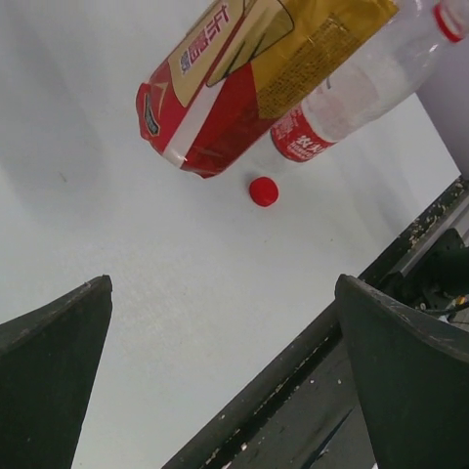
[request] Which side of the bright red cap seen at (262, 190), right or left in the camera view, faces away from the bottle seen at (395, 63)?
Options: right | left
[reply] left
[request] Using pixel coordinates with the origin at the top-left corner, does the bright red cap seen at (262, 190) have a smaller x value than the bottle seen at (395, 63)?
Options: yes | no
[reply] yes
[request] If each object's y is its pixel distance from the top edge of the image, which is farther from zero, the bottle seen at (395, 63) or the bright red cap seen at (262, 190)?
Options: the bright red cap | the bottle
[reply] the bright red cap
